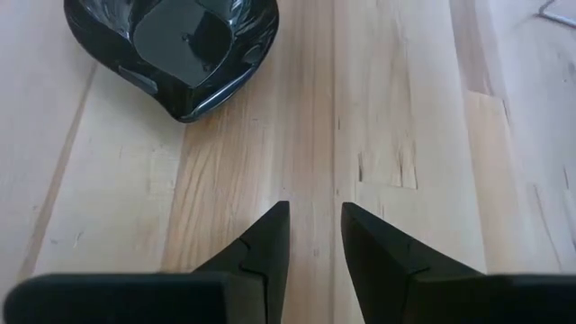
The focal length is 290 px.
So how far is pixel <237, 94> from pixel <502, 85>? Use centimeters. -> about 20.1 centimetres
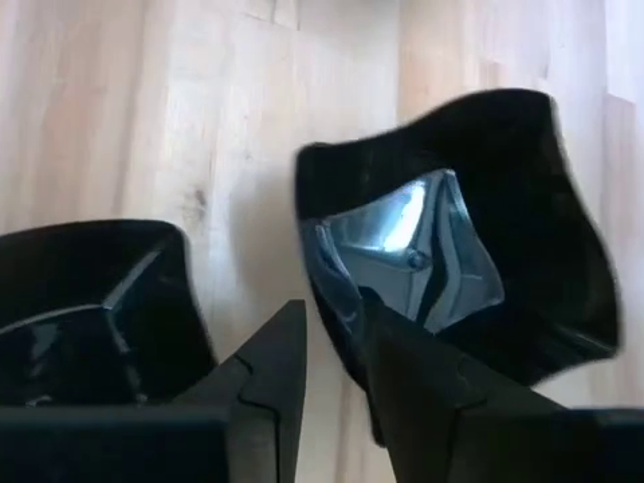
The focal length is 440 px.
So how far is pixel <396, 401> from pixel <383, 273>? Use centimeters. -> about 5.4 centimetres
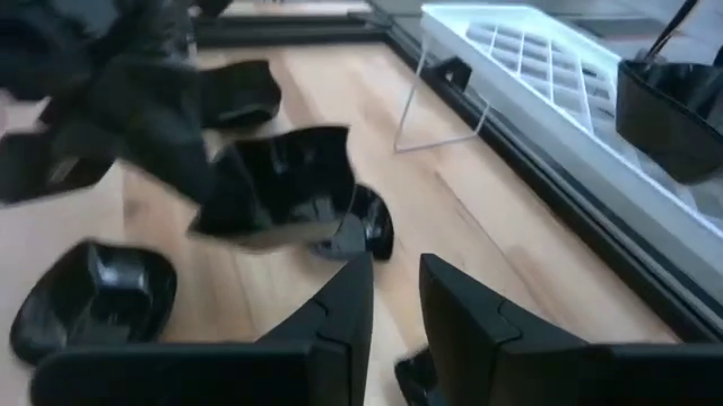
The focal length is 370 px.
So how far is pixel <186, 359> from pixel <36, 293>? Use centimeters. -> about 27.0 centimetres
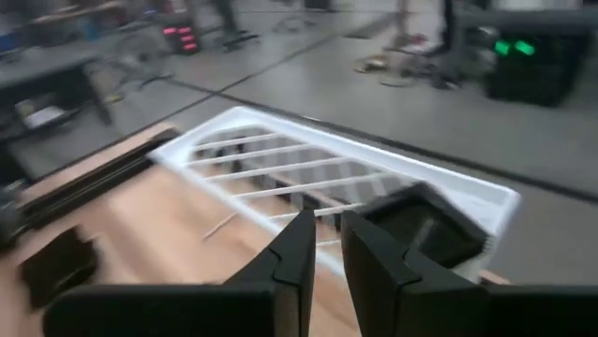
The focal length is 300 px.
So how far is pixel <570, 13> from pixel <376, 76>? Use centimeters. -> about 144.7 centimetres
